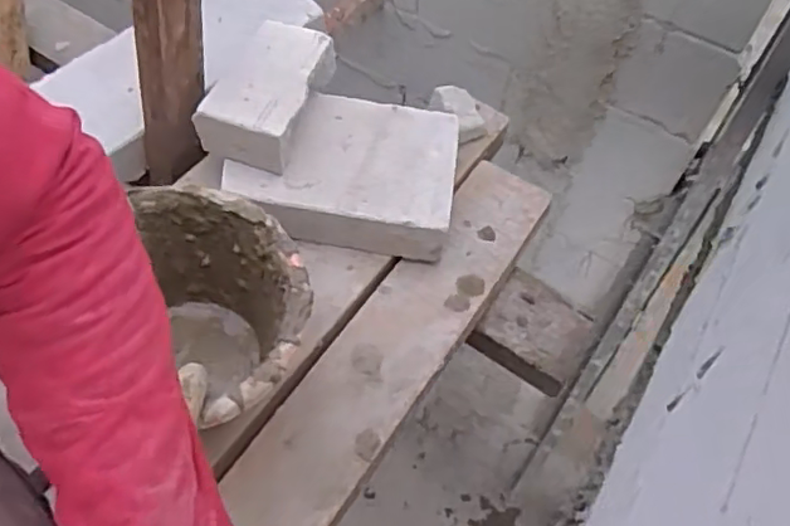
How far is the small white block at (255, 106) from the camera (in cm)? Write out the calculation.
Opposite edges: (295, 25), (229, 159)
Real size ~ 19.7 cm
Size in pixels = sqrt((295 - 229)**2 + (159 - 25)**2) = 149 px
Focal length ~ 710 px
Depth = focal length * real size / size in pixels = 710 * 19.7 / 149 = 93.9 cm
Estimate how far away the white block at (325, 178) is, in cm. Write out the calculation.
Opposite edges: (223, 161), (452, 197)
Real size ~ 31.2 cm
Size in pixels = sqrt((452 - 223)**2 + (197 - 161)**2) = 232 px
Depth = focal length * real size / size in pixels = 710 * 31.2 / 232 = 95.5 cm
